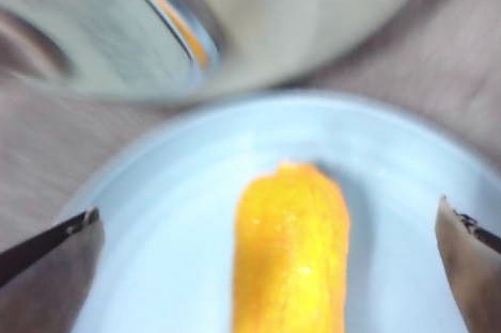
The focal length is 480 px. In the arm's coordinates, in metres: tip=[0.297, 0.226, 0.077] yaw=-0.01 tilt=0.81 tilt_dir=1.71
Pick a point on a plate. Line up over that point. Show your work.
Plate: at (170, 238)
Spot straight below the gripper: (285, 242)
Error right in the image ≈ -0.053 m
Error up in the image ≈ 0.009 m
Image right, in the arm's axes = (cos(yaw), sin(yaw)) = (cos(-0.01), sin(-0.01)) = (1.000, -0.010)
Image up, in the arm's axes = (-sin(yaw), cos(yaw)) = (0.010, 1.000)
Move = error right × image right + error up × image up = -0.053 × (1.000, -0.010) + 0.009 × (0.010, 1.000) = (-0.053, 0.010) m
Target = tip + move = (0.297, 0.226) + (-0.053, 0.010) = (0.244, 0.236) m
Distance to move = √((-0.053)² + 0.010²) = 0.054 m
Lined up before the move (within 0.02 m)? 0.054 ≥ 0.02, so no
